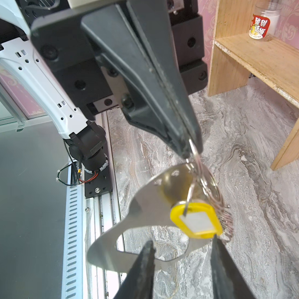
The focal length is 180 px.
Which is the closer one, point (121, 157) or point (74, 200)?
point (74, 200)

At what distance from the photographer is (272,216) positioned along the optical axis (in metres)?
0.416

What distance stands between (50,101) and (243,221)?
1.665 feet

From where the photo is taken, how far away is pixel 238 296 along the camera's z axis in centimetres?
5.7

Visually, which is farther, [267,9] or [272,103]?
[272,103]

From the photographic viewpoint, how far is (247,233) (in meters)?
0.406

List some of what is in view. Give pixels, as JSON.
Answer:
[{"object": "yellow plastic key tag", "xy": [198, 219]}, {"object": "flat grey metal keyring plate", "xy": [151, 209]}]

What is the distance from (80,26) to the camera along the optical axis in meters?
0.098

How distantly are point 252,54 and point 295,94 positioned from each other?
0.661 feet

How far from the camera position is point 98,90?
0.435 feet

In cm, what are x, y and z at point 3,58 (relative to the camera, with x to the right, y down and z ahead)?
(-25.4, -15.3, 37.7)

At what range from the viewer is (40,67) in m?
0.411

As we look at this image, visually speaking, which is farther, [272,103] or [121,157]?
[272,103]

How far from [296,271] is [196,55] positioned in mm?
467

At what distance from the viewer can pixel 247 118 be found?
24.92 inches

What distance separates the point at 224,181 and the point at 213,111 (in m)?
0.292

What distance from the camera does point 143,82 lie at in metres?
0.079

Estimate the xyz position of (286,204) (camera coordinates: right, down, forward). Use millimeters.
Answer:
(360, 136, 427)
